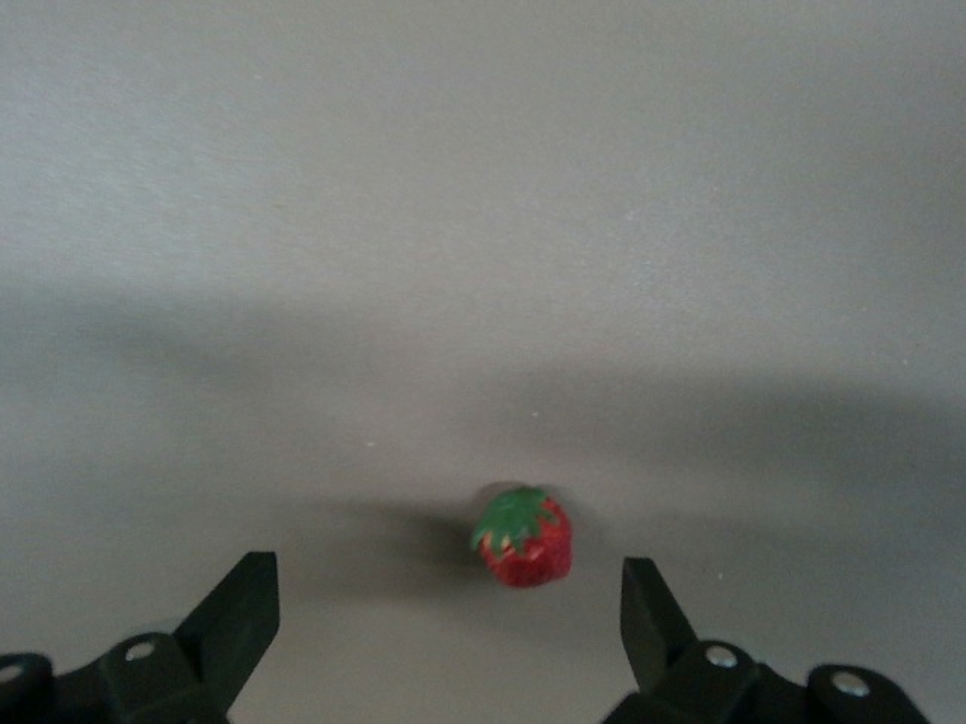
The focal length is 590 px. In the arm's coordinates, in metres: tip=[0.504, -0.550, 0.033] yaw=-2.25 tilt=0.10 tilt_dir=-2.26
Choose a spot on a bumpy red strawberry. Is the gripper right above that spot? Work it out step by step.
Bumpy red strawberry: pixel (521, 536)
Going straight down, the gripper lands at: (447, 536)
Gap right in the image ≈ 0.023 m
Gap up in the image ≈ 0.006 m
Image right, in the arm's axes = (cos(yaw), sin(yaw)) = (cos(-2.25), sin(-2.25)) = (-0.628, -0.778)
Image up, in the arm's axes = (-sin(yaw), cos(yaw)) = (0.778, -0.628)
Move = gap right · image right + gap up · image up = 0.023 · (-0.628, -0.778) + 0.006 · (0.778, -0.628) = (-0.010, -0.022) m
New position = tip + move = (0.504, -0.550) + (-0.010, -0.022) = (0.494, -0.572) m
Distance to move = √((-0.010)² + (-0.022)²) = 0.024 m
Lined up (within 0.02 m)? 0.024 ≥ 0.02, so no
